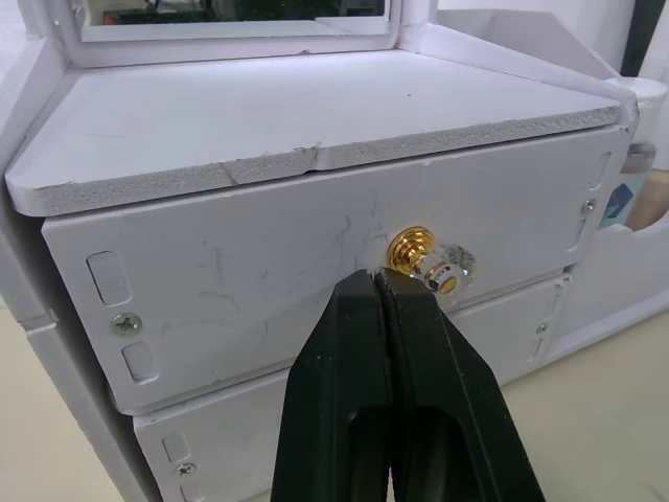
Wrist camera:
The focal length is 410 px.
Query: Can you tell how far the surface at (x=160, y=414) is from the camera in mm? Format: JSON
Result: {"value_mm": 99}
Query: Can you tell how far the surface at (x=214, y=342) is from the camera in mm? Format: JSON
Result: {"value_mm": 93}
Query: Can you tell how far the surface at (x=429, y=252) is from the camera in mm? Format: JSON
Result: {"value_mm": 102}
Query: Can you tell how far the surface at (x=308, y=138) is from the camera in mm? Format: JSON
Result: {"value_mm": 87}
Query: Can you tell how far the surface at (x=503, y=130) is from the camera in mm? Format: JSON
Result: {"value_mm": 102}
